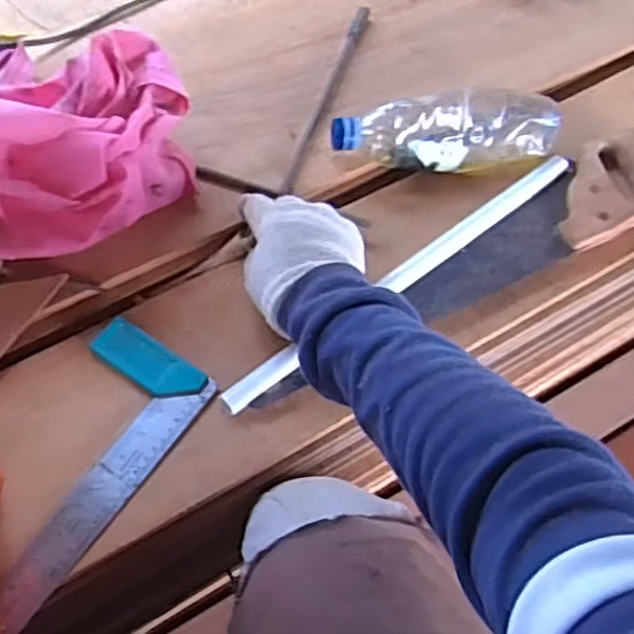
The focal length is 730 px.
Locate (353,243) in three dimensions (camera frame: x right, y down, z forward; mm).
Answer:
(27, -61, 630)

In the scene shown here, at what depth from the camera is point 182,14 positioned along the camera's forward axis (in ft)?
2.954

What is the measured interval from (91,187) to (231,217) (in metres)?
0.155

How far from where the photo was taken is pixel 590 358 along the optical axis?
3.010 feet

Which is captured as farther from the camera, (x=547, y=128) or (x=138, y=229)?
(x=547, y=128)

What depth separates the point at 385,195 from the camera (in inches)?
30.19

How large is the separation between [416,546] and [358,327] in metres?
0.162

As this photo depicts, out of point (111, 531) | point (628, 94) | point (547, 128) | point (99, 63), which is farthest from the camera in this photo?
point (628, 94)

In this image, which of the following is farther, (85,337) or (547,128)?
(547,128)

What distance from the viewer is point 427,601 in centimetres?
50.4

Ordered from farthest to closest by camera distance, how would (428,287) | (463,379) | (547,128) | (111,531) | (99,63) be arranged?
1. (547,128)
2. (428,287)
3. (99,63)
4. (111,531)
5. (463,379)

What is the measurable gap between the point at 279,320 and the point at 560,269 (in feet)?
0.950

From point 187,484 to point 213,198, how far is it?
11.25 inches

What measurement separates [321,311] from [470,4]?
52.6cm

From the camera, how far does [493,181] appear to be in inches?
31.00

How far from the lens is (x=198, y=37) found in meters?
0.883

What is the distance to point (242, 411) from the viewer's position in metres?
0.606

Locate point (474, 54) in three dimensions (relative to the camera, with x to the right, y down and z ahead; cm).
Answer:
(16.7, -28.7, 84.9)

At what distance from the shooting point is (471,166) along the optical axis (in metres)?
0.779

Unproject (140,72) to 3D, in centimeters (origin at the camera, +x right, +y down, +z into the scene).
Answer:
(-15.8, -21.4, 64.1)

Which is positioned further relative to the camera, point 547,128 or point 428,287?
point 547,128

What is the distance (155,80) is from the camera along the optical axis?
2.132 feet

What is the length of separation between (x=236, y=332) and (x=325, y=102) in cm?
28.9
